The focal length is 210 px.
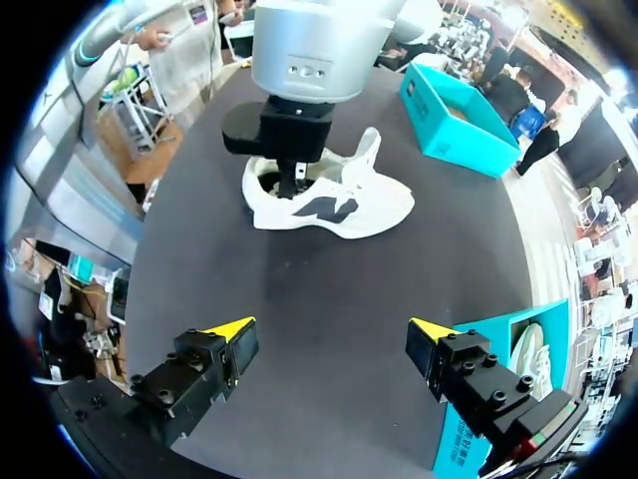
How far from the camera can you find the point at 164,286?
0.941ft

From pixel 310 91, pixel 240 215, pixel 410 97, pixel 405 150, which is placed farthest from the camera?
pixel 410 97

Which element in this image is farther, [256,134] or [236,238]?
[236,238]

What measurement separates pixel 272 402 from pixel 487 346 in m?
0.322

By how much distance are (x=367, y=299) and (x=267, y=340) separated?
0.562ft

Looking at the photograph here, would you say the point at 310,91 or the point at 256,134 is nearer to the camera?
the point at 310,91

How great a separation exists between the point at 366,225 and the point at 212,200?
29.6 cm

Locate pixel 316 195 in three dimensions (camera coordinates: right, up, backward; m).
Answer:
(-0.023, 0.068, -0.277)

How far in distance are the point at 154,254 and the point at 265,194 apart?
0.905ft

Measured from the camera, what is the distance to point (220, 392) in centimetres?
5.8

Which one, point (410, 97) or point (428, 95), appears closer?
point (428, 95)

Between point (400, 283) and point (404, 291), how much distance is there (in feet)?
0.051

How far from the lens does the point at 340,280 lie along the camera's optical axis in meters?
0.336

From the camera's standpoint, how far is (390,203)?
32.5 centimetres

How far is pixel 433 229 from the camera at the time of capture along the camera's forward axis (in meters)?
0.393

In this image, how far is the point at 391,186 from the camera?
0.334 m

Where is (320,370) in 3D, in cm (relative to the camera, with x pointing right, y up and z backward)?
(-2.0, -19.2, -28.1)

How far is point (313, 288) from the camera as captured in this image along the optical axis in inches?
12.82

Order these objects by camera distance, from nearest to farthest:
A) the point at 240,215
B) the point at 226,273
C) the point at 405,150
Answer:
the point at 226,273 < the point at 240,215 < the point at 405,150

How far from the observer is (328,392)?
10.61 inches

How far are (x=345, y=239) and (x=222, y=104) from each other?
567mm

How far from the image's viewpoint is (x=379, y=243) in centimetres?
36.6

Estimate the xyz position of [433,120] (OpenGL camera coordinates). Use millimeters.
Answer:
(242, 303, -401)
